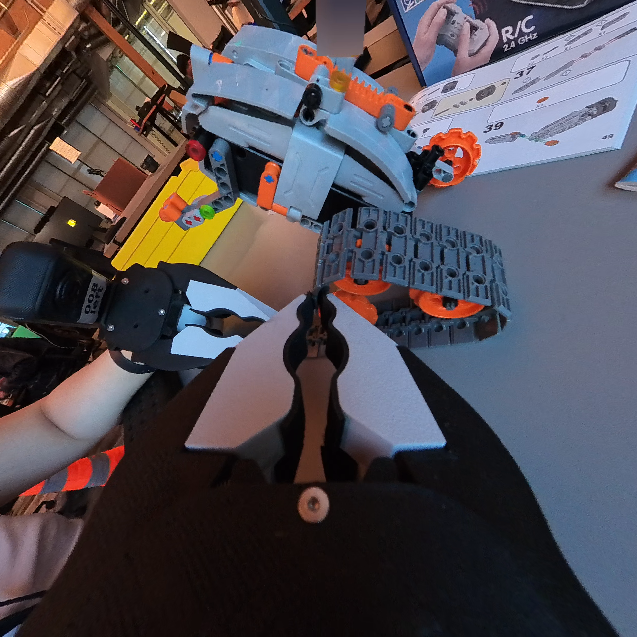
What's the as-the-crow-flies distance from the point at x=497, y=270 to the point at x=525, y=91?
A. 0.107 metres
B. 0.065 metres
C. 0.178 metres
C
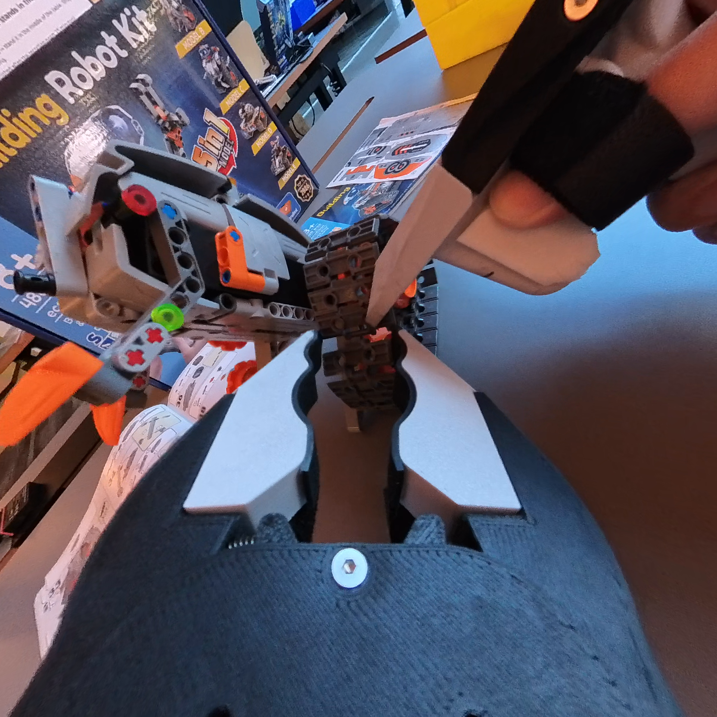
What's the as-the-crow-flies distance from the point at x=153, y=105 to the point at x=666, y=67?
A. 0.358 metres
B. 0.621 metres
A
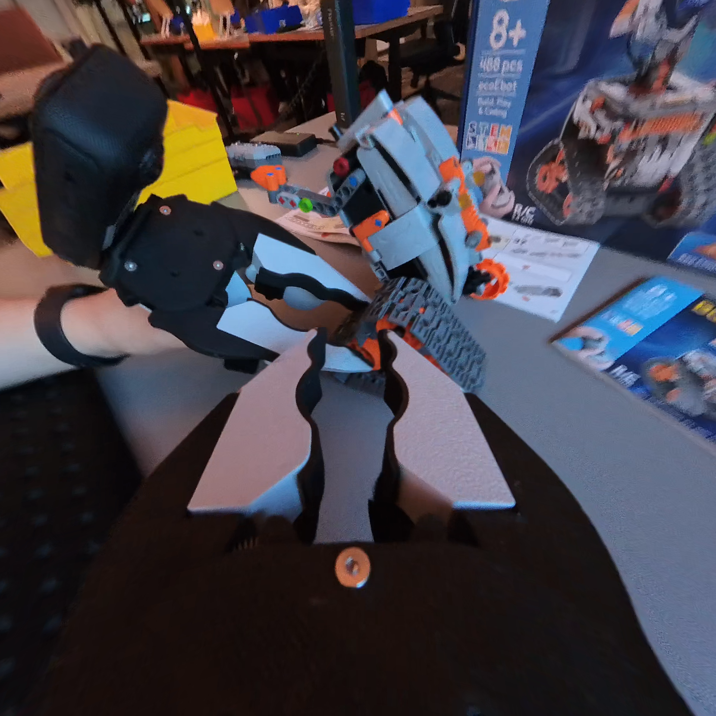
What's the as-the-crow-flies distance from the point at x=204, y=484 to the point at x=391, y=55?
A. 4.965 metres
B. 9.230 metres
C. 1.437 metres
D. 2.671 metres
D
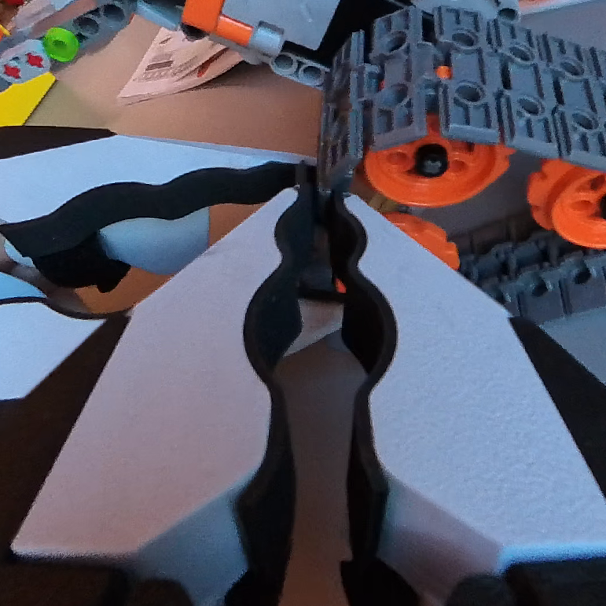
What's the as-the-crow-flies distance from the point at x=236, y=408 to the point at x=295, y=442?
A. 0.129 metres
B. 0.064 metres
A
